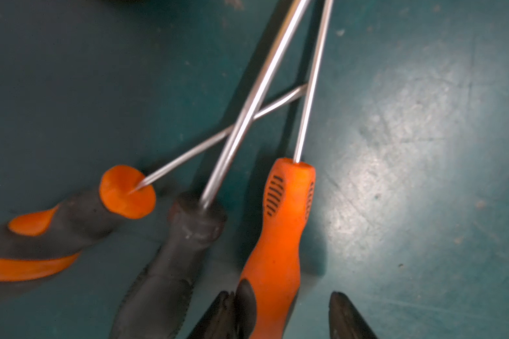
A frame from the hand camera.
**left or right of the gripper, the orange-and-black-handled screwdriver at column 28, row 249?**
left

